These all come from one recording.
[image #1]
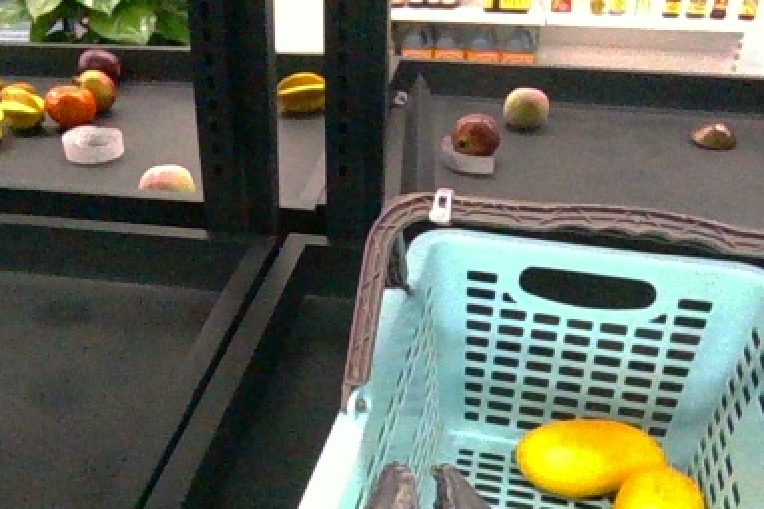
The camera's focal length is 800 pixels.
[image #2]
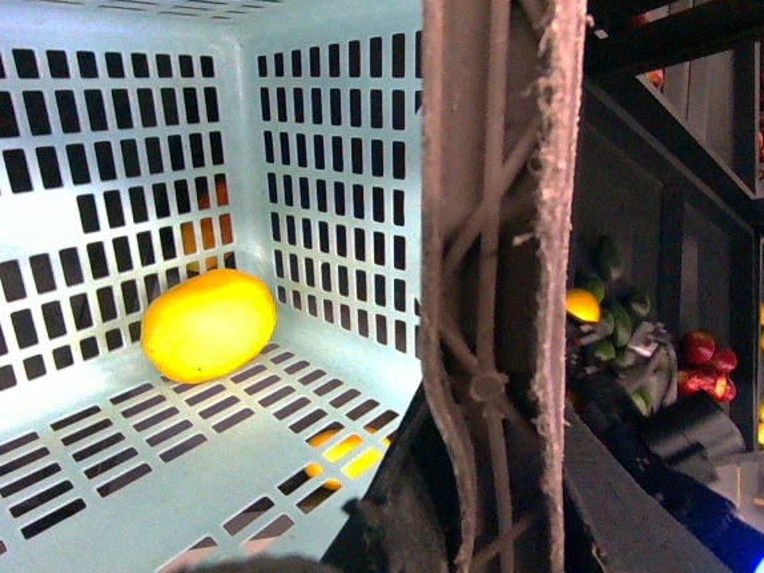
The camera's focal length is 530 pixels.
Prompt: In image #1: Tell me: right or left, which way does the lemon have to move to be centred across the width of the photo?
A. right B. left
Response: B.

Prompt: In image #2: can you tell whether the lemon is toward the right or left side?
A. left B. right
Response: A.

